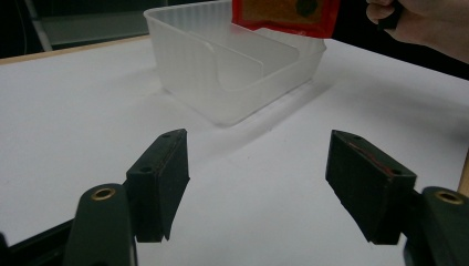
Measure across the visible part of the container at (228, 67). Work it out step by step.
True size ~ 18.7 cm
Edges: (149, 30), (289, 90)
Size in the image = sqrt((289 - 149)**2 + (90 - 30)**2) = 152 px
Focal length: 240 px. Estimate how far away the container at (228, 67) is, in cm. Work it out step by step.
Distance = focal length * true size / size in the image = 240 * 18.7 / 152 = 29.5 cm
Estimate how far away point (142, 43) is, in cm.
42.9
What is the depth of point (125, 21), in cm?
162.1
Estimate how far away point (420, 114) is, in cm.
34.1
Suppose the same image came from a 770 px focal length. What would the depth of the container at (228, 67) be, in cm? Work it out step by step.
Distance = focal length * true size / size in the image = 770 * 18.7 / 152 = 94.7 cm
